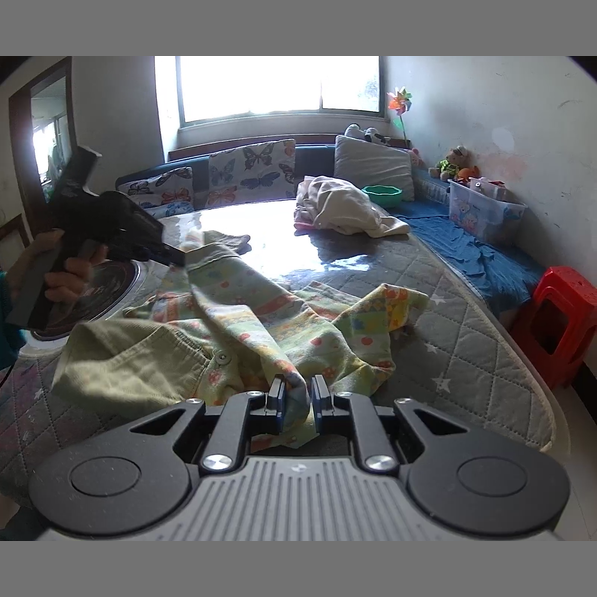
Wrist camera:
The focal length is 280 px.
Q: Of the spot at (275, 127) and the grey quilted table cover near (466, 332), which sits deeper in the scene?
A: spot at (275, 127)
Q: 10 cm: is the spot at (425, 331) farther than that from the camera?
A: yes
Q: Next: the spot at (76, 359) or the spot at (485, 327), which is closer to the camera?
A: spot at (76, 359)
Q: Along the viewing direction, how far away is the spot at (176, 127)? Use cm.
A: 192.7
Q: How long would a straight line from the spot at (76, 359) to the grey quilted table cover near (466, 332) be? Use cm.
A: 37.5
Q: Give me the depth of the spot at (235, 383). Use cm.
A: 17.4
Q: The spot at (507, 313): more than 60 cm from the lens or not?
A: yes
